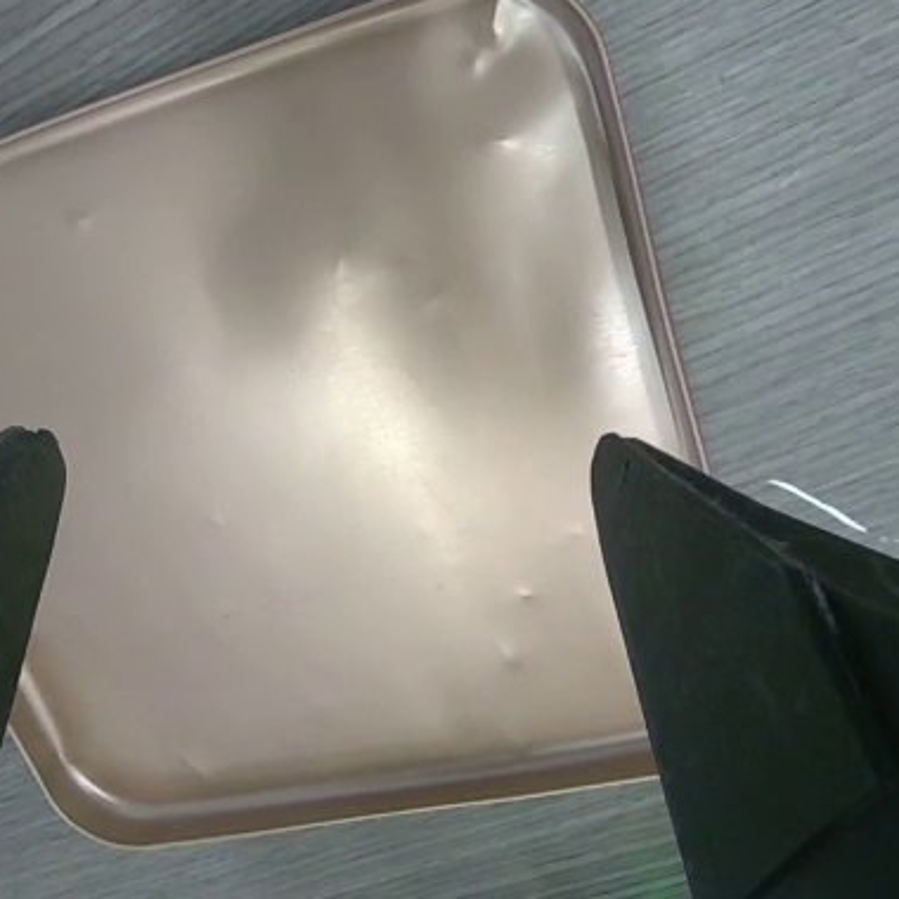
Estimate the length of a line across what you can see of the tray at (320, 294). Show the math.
Physical size: about 18.9 cm
Edge pixels: (169, 79), (431, 805)
Size in pixels = sqrt((431 - 169)^2 + (805 - 79)^2) = 772 px
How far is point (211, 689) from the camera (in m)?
0.24
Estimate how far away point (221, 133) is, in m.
0.20
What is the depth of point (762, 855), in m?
0.09
